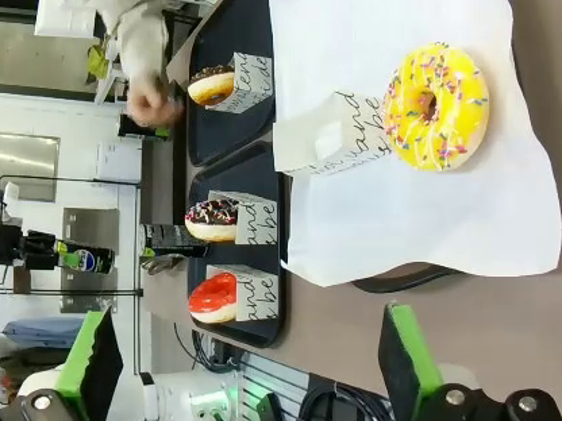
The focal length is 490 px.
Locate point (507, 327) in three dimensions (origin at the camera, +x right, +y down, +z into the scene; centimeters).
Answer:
(16.1, 8.3, 31.5)

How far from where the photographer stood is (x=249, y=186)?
66.9 centimetres

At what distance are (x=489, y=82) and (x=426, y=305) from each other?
18.2cm

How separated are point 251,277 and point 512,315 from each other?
0.34 metres

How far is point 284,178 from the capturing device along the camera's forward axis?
58.4 centimetres

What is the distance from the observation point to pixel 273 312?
575 millimetres

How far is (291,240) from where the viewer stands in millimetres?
506

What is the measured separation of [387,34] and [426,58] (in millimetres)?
89

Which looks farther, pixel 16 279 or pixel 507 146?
pixel 16 279

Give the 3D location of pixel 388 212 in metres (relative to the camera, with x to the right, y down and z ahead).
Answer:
(0.092, 0.002, 0.413)

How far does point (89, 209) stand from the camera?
4.22m

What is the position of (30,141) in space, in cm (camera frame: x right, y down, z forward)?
(-224.0, -60.9, 395.7)

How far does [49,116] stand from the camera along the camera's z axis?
4049 millimetres

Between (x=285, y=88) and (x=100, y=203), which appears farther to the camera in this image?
(x=100, y=203)

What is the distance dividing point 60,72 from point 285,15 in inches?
167.76

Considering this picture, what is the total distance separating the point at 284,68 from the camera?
1.672 ft

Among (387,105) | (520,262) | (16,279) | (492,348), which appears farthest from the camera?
(16,279)

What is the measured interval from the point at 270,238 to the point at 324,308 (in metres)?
0.12

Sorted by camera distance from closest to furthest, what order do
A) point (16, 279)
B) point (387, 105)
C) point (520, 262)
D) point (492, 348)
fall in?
point (520, 262)
point (492, 348)
point (387, 105)
point (16, 279)

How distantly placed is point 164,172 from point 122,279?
142.33 inches

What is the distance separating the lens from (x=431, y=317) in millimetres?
379

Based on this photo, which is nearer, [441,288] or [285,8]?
[441,288]

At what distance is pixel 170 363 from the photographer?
14.155 feet
